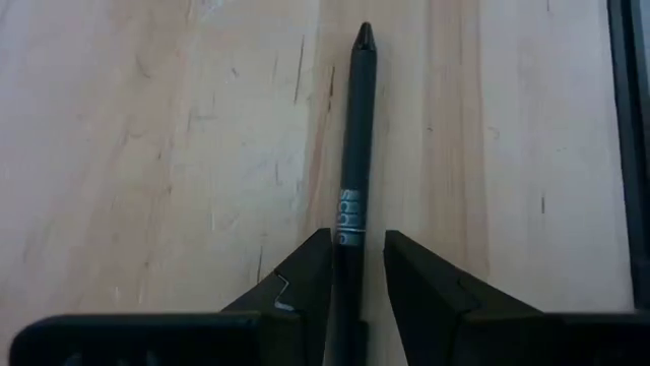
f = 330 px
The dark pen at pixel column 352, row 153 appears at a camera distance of 10.9cm.
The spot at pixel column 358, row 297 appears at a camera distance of 10.4cm.
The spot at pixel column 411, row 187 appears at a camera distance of 12.1cm.
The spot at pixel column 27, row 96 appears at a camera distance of 9.7cm.
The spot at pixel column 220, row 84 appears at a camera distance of 11.1cm.
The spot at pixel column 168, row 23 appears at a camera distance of 11.0cm.
